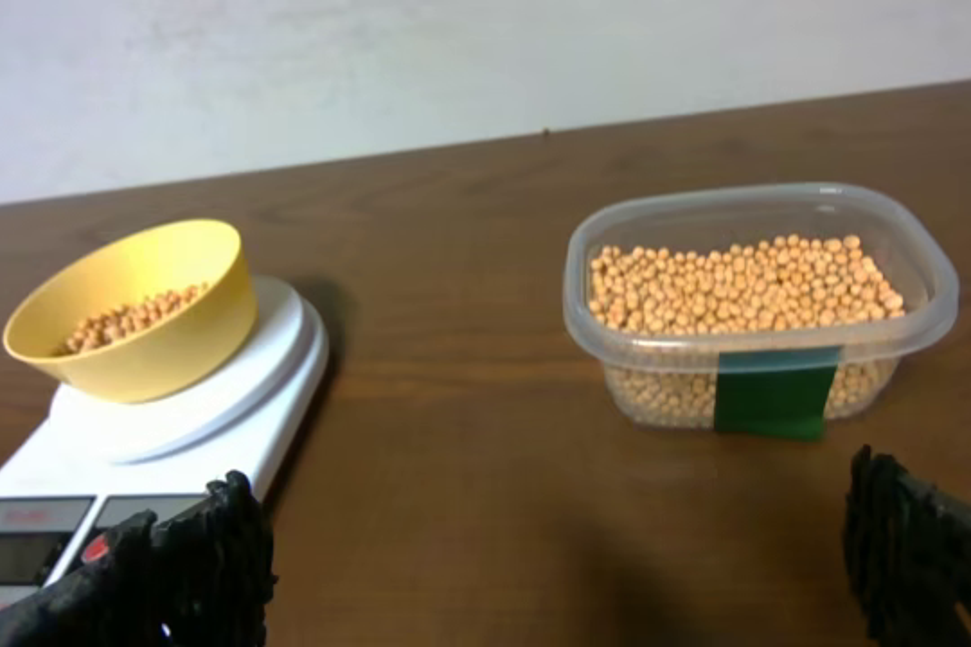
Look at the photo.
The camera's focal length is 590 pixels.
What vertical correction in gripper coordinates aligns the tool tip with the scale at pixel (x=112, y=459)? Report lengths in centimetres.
It's 11.3 centimetres down.
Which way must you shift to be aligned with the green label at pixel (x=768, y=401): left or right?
Right, that's it.
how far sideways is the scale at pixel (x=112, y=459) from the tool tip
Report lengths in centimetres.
Best guess: 21.7 centimetres to the left.
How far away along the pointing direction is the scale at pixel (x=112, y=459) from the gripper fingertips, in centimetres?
16.3 centimetres ahead.
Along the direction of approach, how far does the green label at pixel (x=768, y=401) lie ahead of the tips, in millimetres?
141 millimetres more.
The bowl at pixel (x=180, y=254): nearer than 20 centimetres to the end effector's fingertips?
no
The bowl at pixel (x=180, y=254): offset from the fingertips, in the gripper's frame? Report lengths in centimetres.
Move the gripper 21.9 centimetres to the left, 3.7 centimetres down and 26.1 centimetres forward.
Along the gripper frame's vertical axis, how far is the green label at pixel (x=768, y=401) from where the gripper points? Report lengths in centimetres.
Go 6.4 centimetres down.
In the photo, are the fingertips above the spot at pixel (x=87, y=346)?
No.
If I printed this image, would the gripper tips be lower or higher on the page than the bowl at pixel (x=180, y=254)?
The gripper tips are lower in the image.
